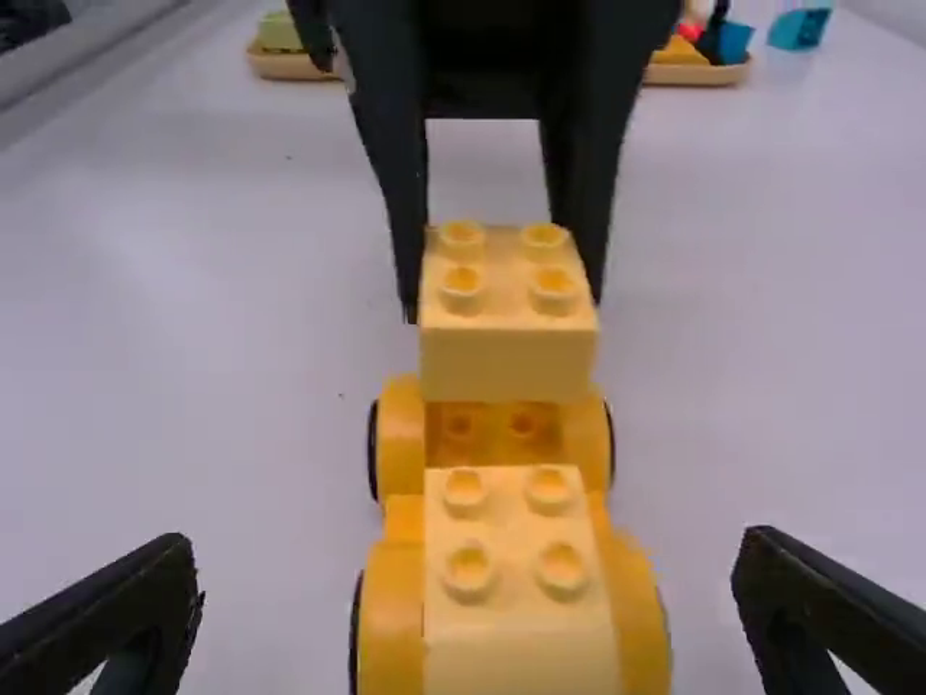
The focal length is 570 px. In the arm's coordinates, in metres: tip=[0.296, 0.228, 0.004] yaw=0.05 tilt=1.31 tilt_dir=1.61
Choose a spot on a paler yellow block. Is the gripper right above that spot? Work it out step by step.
Paler yellow block: pixel (507, 310)
Where the gripper would land: (468, 576)
Error right in the image ≈ 0.006 m
Error up in the image ≈ 0.035 m
Image right, in the arm's axes = (cos(yaw), sin(yaw)) = (cos(0.05), sin(0.05)) = (0.999, 0.050)
Image up, in the arm's axes = (-sin(yaw), cos(yaw)) = (-0.050, 0.999)
Move = error right × image right + error up × image up = 0.006 × (0.999, 0.050) + 0.035 × (-0.050, 0.999) = (0.004, 0.035) m
Target = tip + move = (0.296, 0.228) + (0.004, 0.035) = (0.300, 0.263) m
Distance to move = √(0.004² + 0.035²) = 0.035 m
Lined up (within 0.02 m)? 0.035 ≥ 0.02, so no
